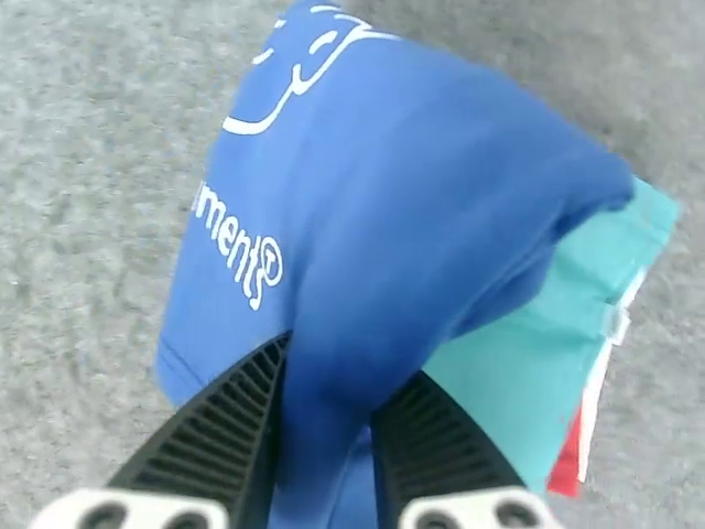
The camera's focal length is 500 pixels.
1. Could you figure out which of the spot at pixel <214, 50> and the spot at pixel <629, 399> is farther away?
the spot at pixel <629, 399>
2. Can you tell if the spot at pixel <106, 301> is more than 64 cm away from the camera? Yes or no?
no
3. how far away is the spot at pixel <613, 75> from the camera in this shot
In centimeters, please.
25.9 cm
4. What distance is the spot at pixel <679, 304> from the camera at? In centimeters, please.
27.8 cm
